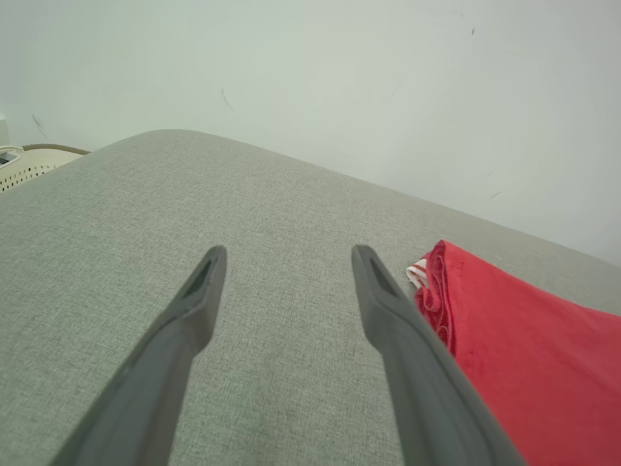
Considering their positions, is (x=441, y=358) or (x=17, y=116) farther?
(x=17, y=116)

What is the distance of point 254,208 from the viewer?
12.00 inches

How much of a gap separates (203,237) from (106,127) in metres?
0.571

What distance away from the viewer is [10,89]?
0.613 metres

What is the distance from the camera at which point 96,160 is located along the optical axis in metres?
0.329

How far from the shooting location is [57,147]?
0.651 meters

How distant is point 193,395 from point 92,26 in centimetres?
70.8

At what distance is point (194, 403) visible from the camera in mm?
161

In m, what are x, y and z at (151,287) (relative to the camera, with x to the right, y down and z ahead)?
(-0.106, 0.037, 0.204)

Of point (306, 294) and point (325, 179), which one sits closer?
point (306, 294)

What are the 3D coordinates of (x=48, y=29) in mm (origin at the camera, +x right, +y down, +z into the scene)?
(-517, -405, 551)

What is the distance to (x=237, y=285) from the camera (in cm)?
22.3

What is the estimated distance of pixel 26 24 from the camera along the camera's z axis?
54.8 centimetres

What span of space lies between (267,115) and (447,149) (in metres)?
0.343

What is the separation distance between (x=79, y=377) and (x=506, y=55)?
2.241ft

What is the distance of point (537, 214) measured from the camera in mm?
646

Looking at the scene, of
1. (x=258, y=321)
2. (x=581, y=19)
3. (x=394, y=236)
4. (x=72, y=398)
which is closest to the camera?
(x=72, y=398)

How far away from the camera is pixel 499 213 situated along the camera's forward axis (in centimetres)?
65.2

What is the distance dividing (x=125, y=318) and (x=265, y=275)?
97mm

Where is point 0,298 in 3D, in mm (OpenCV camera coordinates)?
(-189, 40, 172)

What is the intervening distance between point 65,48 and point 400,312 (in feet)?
2.640

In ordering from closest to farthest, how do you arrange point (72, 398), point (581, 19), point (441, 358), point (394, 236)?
1. point (441, 358)
2. point (72, 398)
3. point (394, 236)
4. point (581, 19)

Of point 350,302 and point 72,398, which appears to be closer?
point 72,398
